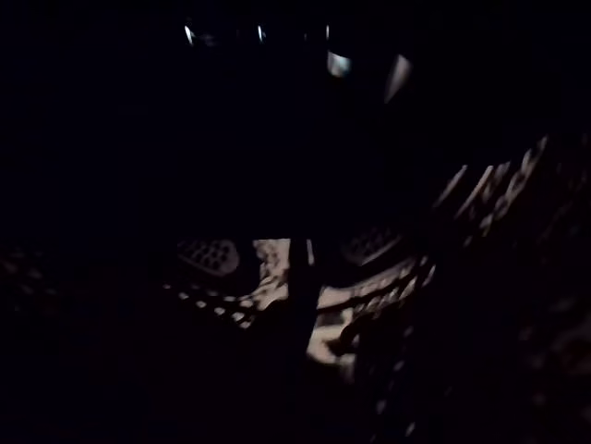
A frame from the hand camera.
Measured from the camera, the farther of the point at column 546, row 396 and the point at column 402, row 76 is the point at column 402, row 76.
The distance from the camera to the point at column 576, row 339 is 0.073 m.
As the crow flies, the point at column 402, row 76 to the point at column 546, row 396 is 0.192 m.
